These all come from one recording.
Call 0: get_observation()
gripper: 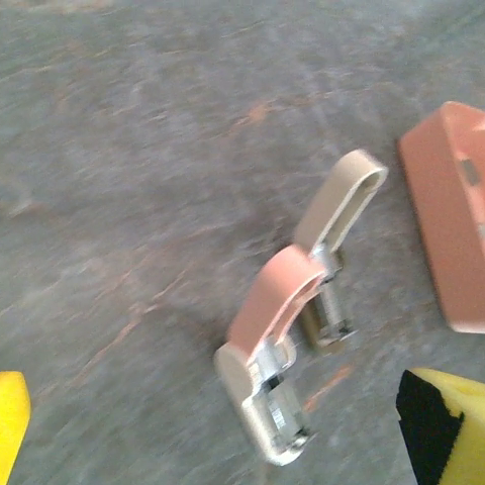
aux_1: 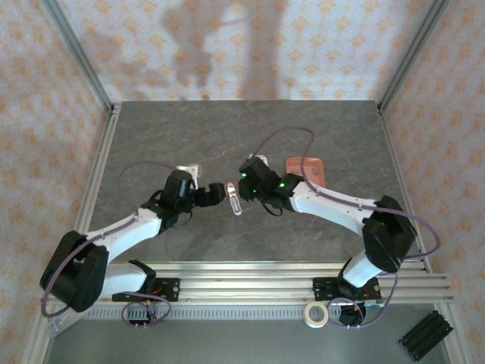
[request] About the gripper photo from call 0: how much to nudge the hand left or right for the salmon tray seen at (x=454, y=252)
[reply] 0.176 m right.
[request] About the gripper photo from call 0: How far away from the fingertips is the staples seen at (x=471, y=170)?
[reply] 0.398 m.
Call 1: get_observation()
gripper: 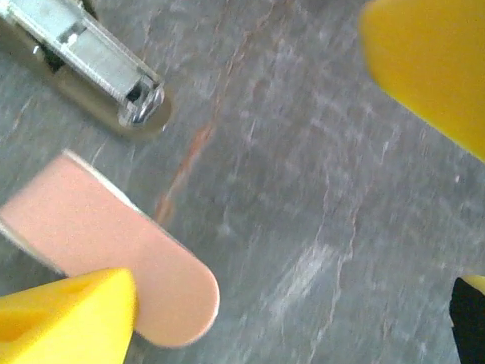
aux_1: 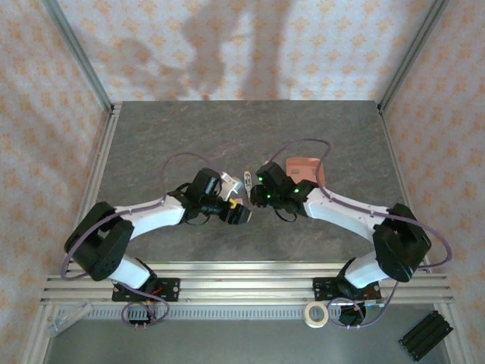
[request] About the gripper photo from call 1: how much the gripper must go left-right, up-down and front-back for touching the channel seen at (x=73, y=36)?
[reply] 0.071 m left, 0.051 m up, 0.058 m forward.
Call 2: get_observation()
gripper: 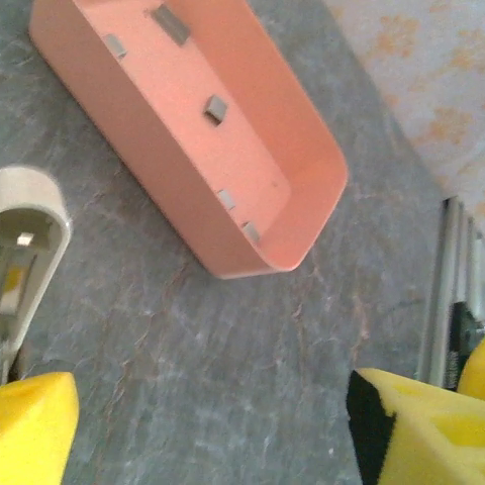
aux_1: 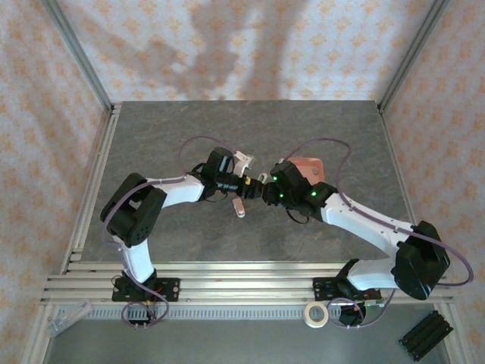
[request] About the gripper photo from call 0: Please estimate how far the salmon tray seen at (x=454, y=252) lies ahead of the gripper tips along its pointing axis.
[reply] 0.189 m.
